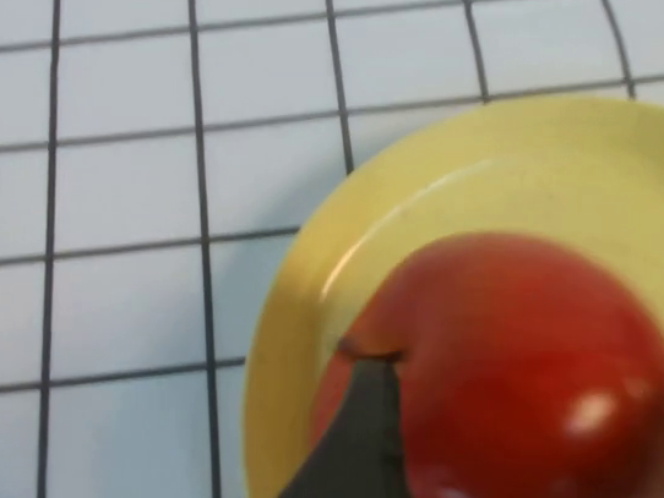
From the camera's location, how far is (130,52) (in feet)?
0.89

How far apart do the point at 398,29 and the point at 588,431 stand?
0.648ft

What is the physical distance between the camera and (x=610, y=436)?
0.10m

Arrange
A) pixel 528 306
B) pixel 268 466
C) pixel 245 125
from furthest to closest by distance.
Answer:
pixel 245 125
pixel 268 466
pixel 528 306

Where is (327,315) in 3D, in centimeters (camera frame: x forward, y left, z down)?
(22.6, 0.1, 2.0)

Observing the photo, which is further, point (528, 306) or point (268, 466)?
point (268, 466)

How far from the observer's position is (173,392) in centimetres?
22.3

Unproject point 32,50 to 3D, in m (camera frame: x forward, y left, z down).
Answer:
(0.272, 0.108, -0.072)

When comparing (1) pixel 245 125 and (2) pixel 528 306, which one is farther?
(1) pixel 245 125

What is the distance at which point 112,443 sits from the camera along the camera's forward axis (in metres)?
0.22

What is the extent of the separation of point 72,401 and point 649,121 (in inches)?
7.71

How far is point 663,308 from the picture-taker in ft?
0.73

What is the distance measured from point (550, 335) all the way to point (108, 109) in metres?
0.20

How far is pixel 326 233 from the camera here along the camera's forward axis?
0.742ft

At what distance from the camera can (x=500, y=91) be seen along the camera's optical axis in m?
0.26

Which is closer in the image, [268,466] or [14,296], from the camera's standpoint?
[268,466]

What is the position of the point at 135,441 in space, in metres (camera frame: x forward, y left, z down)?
(0.218, 0.058, 0.057)

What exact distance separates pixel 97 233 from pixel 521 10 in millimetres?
168

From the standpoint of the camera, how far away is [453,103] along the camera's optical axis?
0.837 ft

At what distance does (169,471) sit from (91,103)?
0.13 m

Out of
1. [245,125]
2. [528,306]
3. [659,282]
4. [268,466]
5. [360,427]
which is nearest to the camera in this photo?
[360,427]

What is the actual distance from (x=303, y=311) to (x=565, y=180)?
0.311 feet

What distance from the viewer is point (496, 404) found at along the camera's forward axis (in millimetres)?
105
